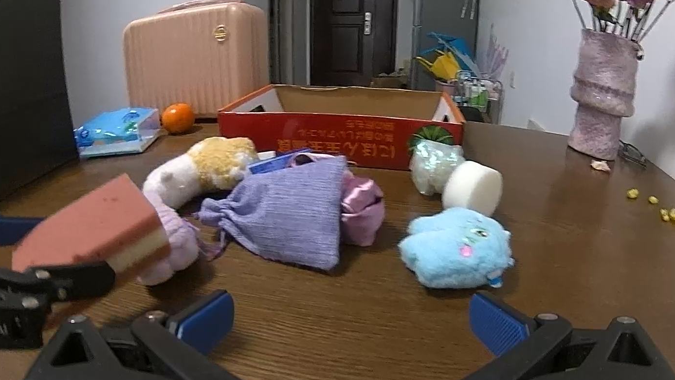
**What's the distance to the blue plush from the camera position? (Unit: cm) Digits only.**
25.5

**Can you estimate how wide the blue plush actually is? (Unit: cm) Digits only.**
8.8

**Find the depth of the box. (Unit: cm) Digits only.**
45.2

